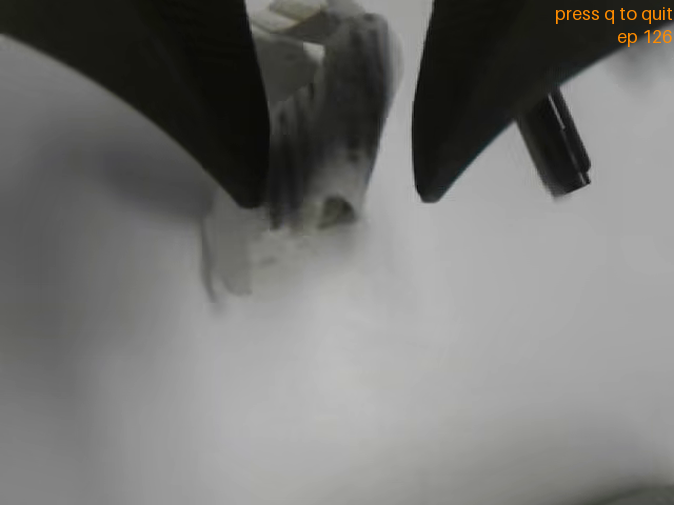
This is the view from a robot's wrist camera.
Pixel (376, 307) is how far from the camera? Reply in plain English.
The distance between the camera and pixel (376, 307) comes out to 0.144 meters.

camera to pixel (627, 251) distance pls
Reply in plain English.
Looking through the camera, pixel (627, 251) is about 0.168 meters away.

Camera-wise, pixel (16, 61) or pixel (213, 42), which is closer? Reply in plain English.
Depth-wise, of pixel (16, 61) and pixel (213, 42), the nearer is pixel (213, 42).

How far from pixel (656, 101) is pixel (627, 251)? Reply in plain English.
The real-world distance between pixel (627, 251) and pixel (656, 101) is approximately 0.058 meters.

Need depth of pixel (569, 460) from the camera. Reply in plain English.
Looking through the camera, pixel (569, 460) is about 0.150 meters away.

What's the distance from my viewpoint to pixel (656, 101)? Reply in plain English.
From where the picture was taken, pixel (656, 101) is about 0.182 meters away.

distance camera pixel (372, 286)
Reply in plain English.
Pixel (372, 286) appears at a camera distance of 0.145 meters.

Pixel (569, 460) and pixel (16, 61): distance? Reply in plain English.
Going straight from pixel (569, 460) to pixel (16, 61) covers 0.185 meters.

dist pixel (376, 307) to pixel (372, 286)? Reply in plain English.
The vector from pixel (376, 307) to pixel (372, 286) has a length of 0.006 meters.

